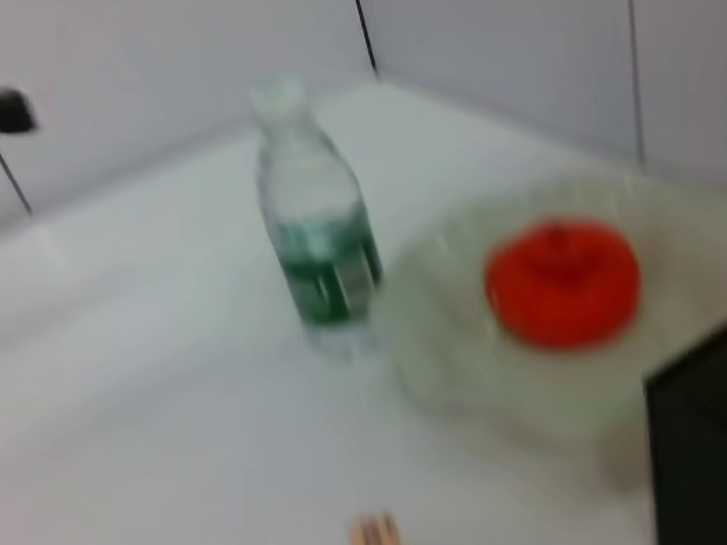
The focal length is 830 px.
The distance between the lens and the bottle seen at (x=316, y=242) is 47.4 cm.
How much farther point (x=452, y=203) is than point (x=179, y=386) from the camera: 11.6 cm.
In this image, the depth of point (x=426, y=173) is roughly 71.3 cm.
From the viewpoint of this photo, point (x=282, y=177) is 46.4 cm away.
